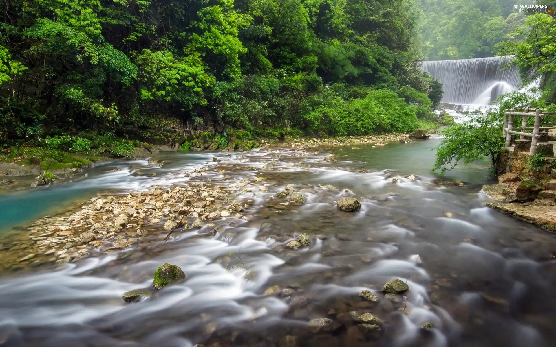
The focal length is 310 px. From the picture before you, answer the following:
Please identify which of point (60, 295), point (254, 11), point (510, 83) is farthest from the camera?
point (510, 83)

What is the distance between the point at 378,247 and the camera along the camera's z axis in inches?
184

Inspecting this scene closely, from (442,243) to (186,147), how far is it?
1194cm

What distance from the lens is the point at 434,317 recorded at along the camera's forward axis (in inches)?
124

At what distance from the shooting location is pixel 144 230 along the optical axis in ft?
16.7

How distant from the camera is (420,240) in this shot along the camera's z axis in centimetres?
489

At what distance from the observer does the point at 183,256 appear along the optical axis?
4391mm

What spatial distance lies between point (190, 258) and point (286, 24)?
726 inches

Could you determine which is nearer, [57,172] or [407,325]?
[407,325]

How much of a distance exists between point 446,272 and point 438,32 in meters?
72.1

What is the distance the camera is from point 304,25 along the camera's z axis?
1969cm

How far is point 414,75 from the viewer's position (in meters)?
26.9

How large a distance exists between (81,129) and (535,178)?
15.0 metres

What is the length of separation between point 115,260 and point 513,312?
4836 mm

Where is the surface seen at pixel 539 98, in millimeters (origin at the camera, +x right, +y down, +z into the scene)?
(7246, -2079, 8461)

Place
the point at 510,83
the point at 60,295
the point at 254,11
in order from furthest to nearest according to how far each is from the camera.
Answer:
the point at 510,83 → the point at 254,11 → the point at 60,295

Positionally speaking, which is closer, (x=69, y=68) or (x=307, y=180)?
(x=307, y=180)

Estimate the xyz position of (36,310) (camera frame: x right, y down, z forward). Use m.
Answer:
(-2.65, 1.51, 3.35)

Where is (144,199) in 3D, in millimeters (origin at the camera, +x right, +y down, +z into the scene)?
(-2894, 560, 6609)

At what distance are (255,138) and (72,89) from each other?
26.7 feet

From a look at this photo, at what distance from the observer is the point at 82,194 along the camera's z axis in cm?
737

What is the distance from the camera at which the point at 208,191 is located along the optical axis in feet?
23.1
